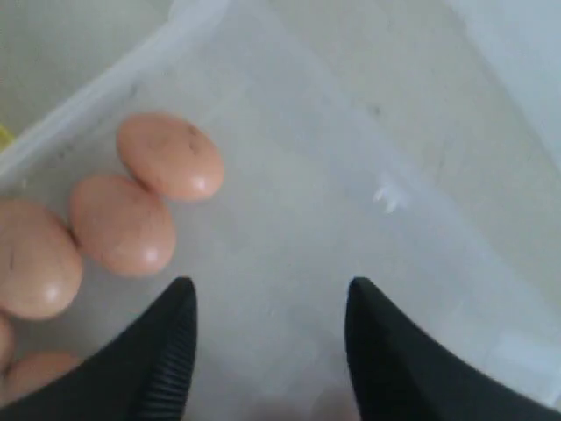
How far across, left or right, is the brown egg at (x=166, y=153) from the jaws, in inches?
Left: 2.1 in.

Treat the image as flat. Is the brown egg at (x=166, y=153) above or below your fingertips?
Above.

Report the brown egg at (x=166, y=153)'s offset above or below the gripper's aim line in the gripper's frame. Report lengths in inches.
Up: 0.7 in.

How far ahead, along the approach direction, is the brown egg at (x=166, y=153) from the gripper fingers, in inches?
4.0 in.

